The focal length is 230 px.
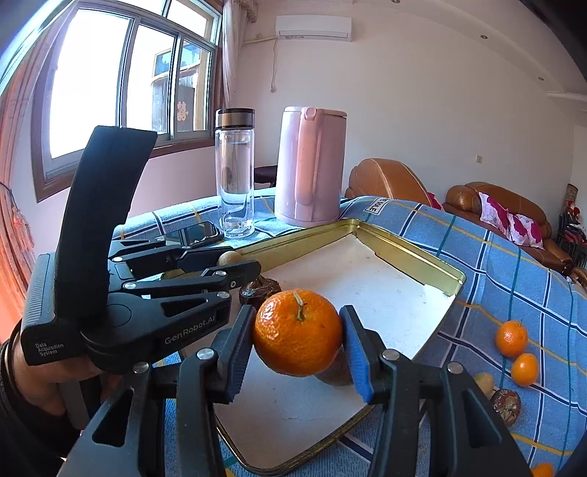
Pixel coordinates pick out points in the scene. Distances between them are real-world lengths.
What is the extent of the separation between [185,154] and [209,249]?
5.251ft

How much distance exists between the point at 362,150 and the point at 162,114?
196.2cm

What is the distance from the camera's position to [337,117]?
13.40 inches

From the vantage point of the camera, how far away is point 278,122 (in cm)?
215.6

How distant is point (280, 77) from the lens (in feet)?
6.172

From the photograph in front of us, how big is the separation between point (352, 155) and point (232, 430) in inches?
98.54

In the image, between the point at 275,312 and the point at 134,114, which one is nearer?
the point at 275,312

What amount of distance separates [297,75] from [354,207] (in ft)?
7.426

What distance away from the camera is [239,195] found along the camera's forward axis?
35.0cm

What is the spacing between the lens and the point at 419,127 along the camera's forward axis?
191.1 cm

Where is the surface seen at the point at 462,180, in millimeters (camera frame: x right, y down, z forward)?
(1996, -860, 2054)

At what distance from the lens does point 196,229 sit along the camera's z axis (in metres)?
0.377

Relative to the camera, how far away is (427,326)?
0.667 ft

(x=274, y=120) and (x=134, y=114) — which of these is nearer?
(x=134, y=114)

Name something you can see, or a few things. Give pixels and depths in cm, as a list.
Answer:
- dark wrinkled fruit (260, 288): 21.2 cm
- gold-rimmed tray (451, 271): 22.9 cm

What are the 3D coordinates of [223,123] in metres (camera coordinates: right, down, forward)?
(-0.111, -0.198, 0.293)

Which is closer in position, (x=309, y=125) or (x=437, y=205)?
(x=309, y=125)

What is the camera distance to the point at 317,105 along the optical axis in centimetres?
200.8
